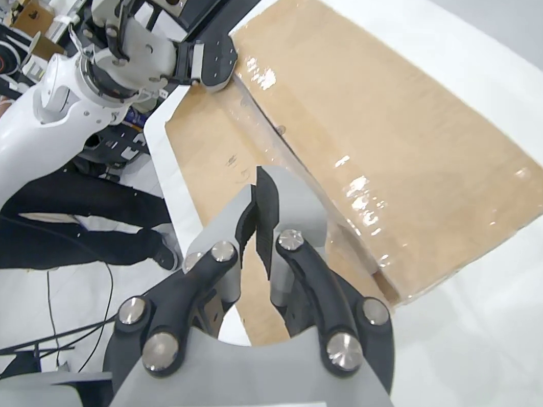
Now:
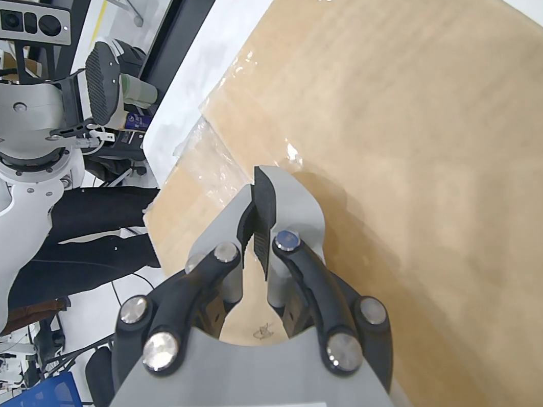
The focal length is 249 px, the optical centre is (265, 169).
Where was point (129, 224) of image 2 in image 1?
[101, 214]
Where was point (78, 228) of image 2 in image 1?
[53, 202]
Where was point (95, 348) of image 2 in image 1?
[15, 353]
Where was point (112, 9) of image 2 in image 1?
hidden
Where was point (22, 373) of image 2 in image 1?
out of view
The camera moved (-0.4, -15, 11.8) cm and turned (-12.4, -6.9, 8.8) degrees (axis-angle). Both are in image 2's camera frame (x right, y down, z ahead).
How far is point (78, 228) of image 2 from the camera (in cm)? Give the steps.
Same point in image 1: (53, 202)
Lens distortion: too large to triangulate
Depth by eye ≈ 69.9 cm
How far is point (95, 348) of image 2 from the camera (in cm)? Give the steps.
Same point in image 1: (15, 353)
Lens distortion: too large to triangulate
Depth by eye ≈ 120.6 cm
